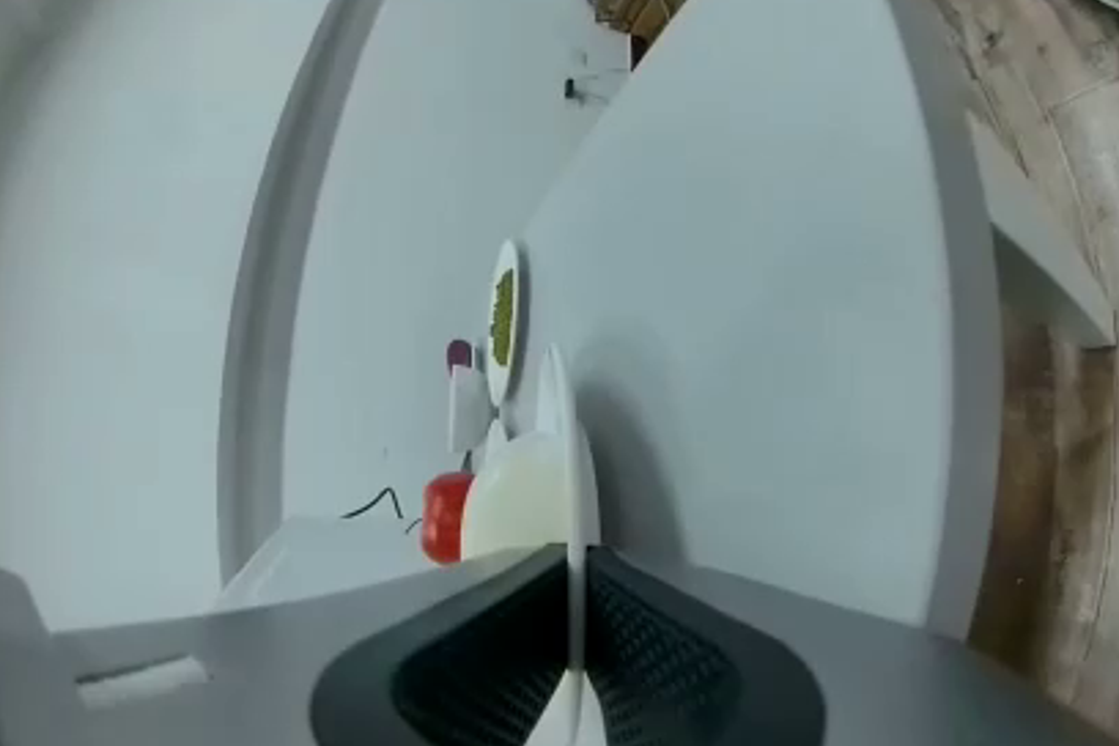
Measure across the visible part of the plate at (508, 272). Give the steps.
Real span ≈ 14.3 cm
Edge pixels: (501, 404), (509, 243)
Span in the image = sqrt((509 - 501)^2 + (404 - 243)^2) = 161 px
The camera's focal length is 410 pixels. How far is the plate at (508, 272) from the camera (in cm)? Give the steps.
Distance from the camera = focal length * real span / span in the image = 410 * 14.3 / 161 = 36.4 cm
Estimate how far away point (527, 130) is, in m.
1.563
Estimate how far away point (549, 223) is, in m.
0.287
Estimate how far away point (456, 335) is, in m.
1.399
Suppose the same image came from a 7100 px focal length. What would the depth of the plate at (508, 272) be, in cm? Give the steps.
Distance from the camera = focal length * real span / span in the image = 7100 * 14.3 / 161 = 630.6 cm
